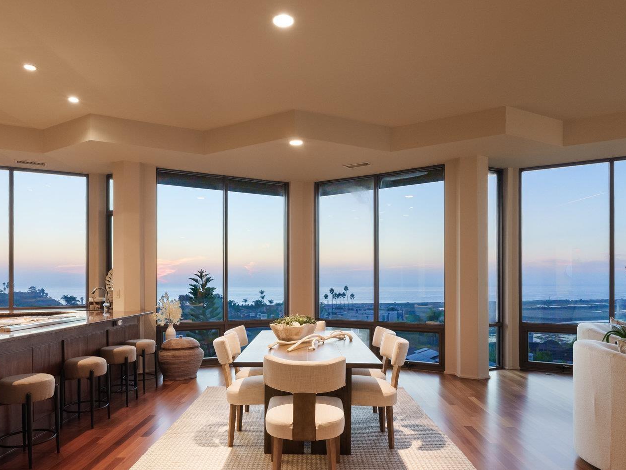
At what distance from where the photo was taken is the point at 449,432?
12.3ft

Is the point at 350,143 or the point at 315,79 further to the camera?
the point at 350,143

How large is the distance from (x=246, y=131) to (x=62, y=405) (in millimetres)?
3611

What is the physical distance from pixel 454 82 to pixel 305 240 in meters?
3.59

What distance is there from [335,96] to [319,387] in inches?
129

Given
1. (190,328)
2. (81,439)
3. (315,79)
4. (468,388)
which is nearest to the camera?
(81,439)

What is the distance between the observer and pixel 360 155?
607 centimetres

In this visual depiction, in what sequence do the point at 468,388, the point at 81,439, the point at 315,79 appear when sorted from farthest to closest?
the point at 468,388 → the point at 315,79 → the point at 81,439

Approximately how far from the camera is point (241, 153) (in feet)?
19.3

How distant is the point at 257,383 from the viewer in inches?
136

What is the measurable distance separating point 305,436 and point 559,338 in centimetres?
521

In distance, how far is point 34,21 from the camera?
344 centimetres

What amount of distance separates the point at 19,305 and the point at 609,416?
7056mm

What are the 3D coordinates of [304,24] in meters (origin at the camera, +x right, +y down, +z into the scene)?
(-0.08, -1.58, 3.57)

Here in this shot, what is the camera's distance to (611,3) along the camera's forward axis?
336 centimetres

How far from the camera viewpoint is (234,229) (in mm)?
7150

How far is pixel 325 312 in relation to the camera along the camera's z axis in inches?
289

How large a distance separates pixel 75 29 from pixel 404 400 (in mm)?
4579

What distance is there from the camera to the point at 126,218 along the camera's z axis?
609 centimetres

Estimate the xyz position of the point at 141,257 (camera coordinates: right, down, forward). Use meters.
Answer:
(-2.41, 0.33, 6.19)

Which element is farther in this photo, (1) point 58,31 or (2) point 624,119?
(2) point 624,119

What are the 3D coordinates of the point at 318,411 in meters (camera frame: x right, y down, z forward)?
(0.03, 1.12, 2.76)

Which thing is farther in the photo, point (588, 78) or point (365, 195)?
point (365, 195)
